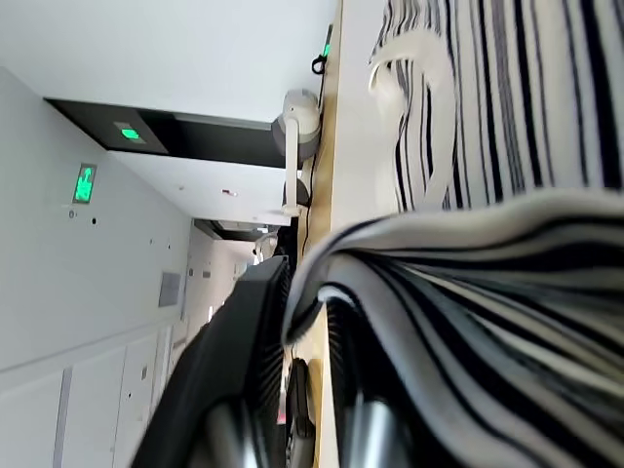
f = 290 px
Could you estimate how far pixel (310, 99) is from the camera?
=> 0.595 meters
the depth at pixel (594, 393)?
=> 0.069 meters
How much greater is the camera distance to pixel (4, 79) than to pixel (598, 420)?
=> 1.628 meters
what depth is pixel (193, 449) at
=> 0.047 meters
